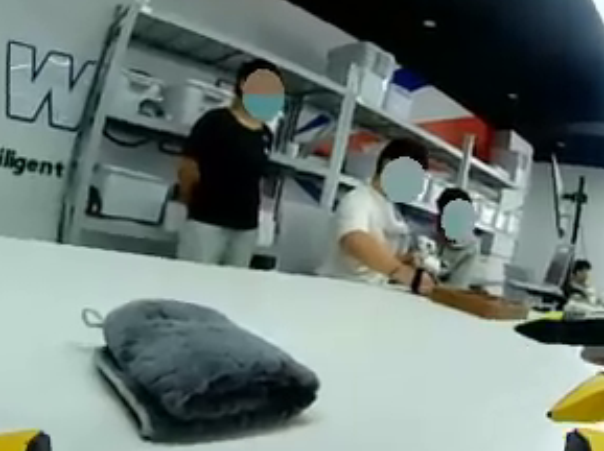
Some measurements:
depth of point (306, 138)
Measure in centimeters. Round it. 347 cm
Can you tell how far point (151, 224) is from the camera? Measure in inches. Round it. 94 in
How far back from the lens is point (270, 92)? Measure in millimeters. 2016 mm
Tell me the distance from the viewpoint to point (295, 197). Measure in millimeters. 3462 mm
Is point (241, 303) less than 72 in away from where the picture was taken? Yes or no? yes
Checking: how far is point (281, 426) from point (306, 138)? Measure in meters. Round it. 3.23 m
